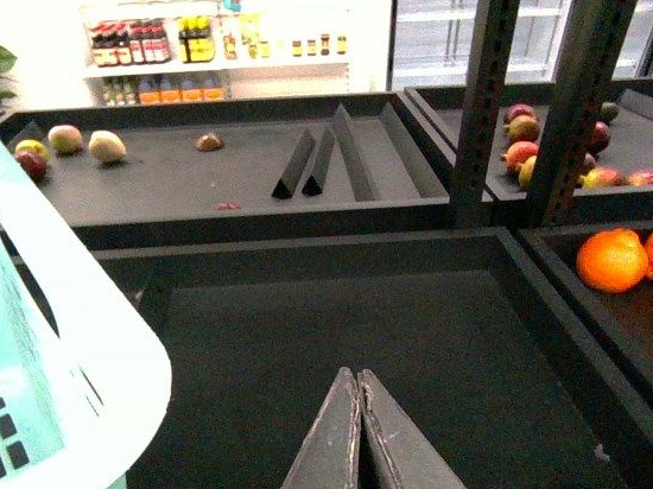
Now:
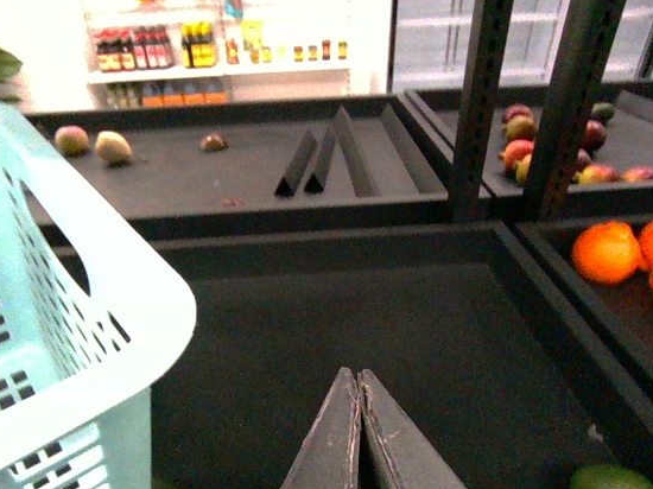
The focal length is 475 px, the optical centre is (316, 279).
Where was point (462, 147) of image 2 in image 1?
[465, 151]
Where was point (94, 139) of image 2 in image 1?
[88, 138]
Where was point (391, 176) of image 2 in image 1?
[391, 177]
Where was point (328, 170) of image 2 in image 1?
[327, 171]
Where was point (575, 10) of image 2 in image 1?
[583, 9]
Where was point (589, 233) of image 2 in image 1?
[595, 240]
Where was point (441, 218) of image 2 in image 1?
[442, 223]
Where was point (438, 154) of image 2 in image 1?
[439, 156]
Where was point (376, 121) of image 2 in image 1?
[376, 120]
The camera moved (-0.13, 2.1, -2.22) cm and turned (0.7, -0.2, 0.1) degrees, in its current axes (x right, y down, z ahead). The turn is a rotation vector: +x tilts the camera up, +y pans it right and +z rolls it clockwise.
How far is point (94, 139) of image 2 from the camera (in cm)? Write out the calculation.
In image 1: (88, 138)
Lens distortion: small
With the camera's turn undone = (88, 138) rotated by (-0.7, 0.2, -0.1) degrees = (91, 145)
Parallax in y = 145 − 139 = 6 px, too small to triangulate
Depth by eye ≈ 144.3 cm
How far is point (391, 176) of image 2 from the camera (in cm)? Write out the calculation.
In image 1: (391, 177)
Lens distortion: small
With the camera's turn undone = (391, 177) rotated by (-0.7, 0.2, -0.1) degrees = (392, 183)
Parallax in y = 183 − 176 = 7 px, too small to triangulate
Depth by eye ≈ 113.0 cm
